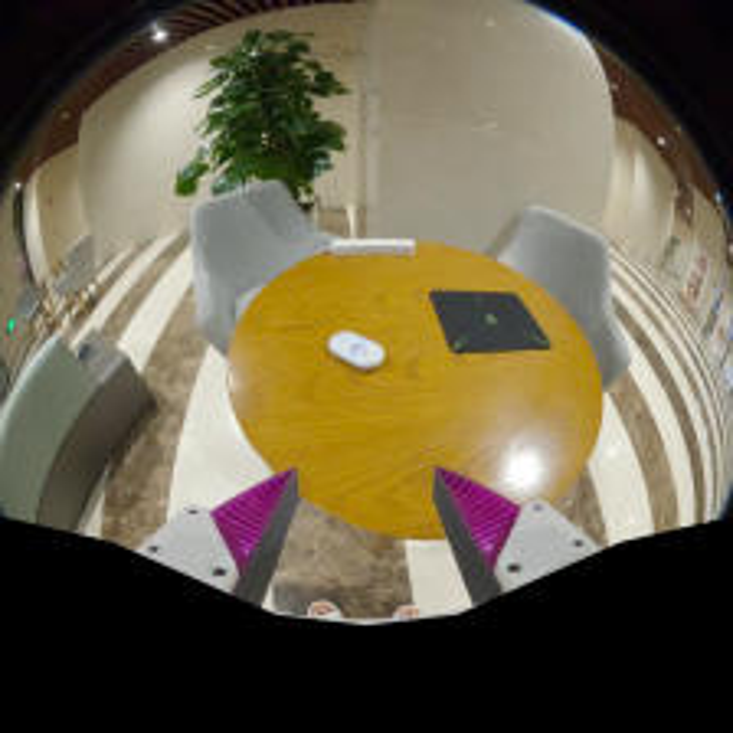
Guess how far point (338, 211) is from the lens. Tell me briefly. Close to 3173 millimeters.
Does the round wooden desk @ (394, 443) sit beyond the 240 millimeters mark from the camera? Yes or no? yes
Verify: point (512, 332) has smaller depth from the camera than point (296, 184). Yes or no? yes
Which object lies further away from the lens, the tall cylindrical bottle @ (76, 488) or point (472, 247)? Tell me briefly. I'd need a view that shows the tall cylindrical bottle, and this one doesn't.
